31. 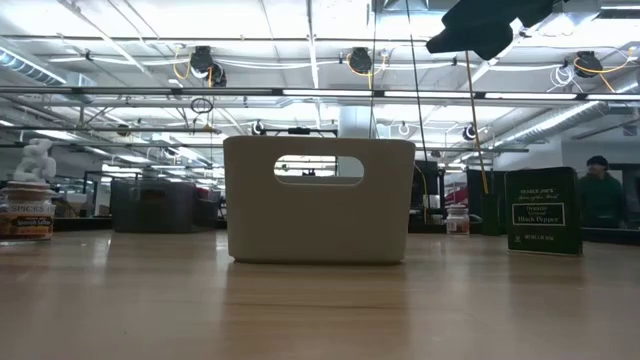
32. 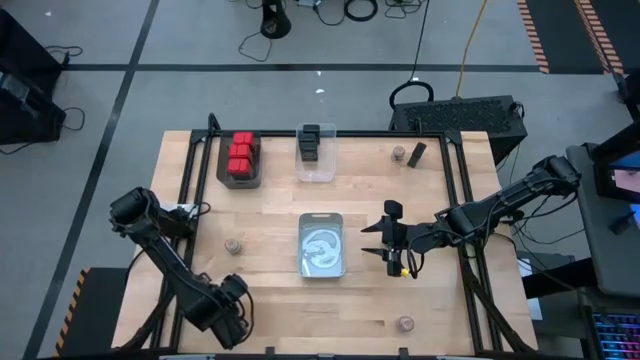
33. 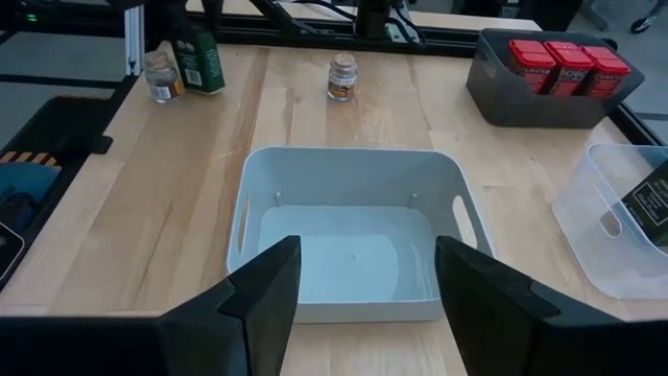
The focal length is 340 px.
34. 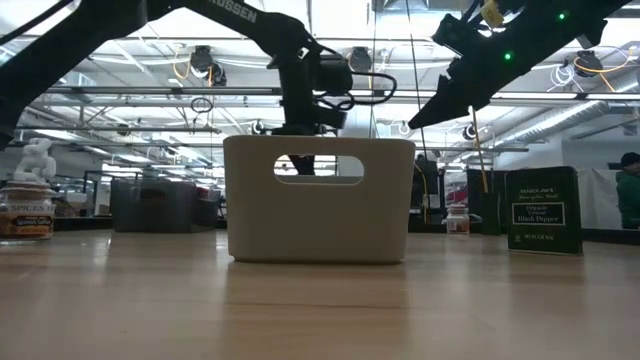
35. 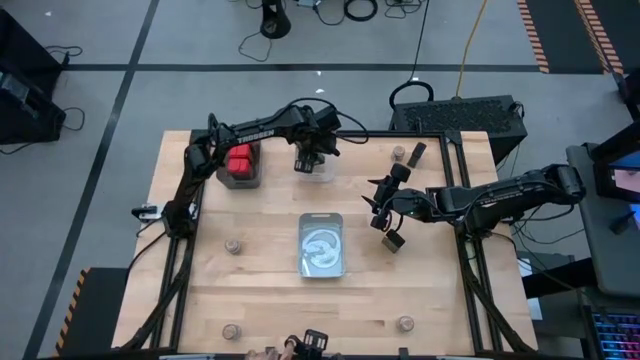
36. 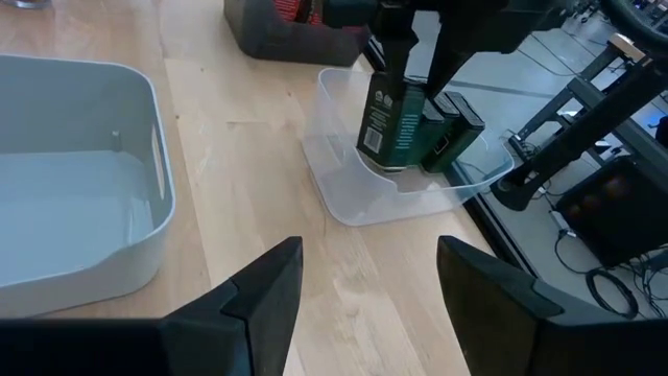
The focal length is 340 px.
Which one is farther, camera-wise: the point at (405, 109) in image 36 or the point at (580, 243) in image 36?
The point at (580, 243) in image 36
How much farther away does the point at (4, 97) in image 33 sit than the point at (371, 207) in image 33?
1347 millimetres
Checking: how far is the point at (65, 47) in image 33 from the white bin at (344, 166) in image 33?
2594 millimetres
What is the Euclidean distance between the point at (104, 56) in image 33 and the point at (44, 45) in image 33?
391 millimetres
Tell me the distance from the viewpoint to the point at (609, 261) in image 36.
1942 millimetres
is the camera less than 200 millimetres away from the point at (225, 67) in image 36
No
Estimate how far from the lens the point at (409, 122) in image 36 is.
310 millimetres
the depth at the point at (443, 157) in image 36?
391 millimetres
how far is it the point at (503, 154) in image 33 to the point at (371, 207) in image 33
211 millimetres
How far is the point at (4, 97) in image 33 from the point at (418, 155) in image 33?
2305 millimetres
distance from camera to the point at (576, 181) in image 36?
2331 millimetres
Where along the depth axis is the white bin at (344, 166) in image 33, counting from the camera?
328 millimetres
